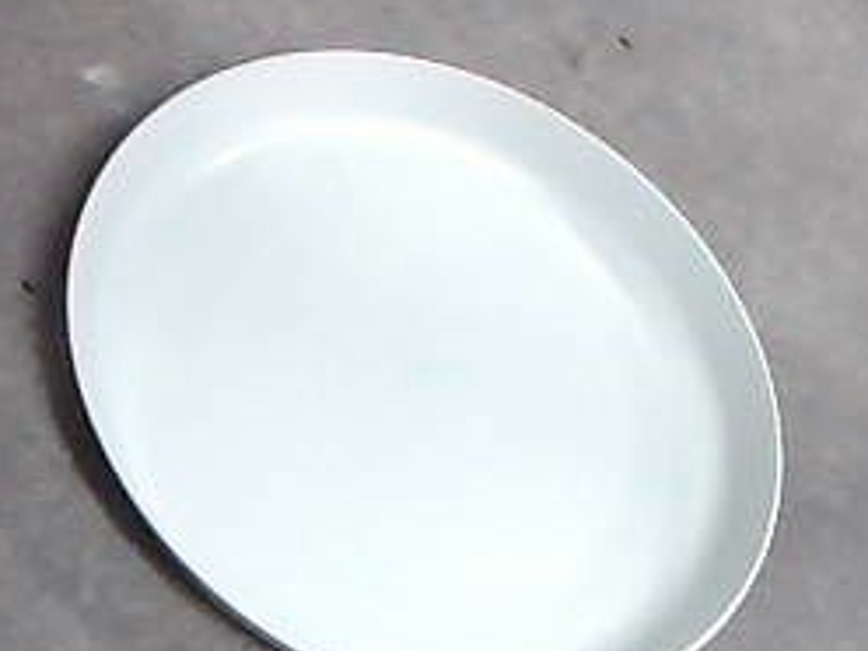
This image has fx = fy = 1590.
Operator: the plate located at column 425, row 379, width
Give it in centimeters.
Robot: 18.7 cm.
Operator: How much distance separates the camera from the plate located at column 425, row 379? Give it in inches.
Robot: 15.9 in.
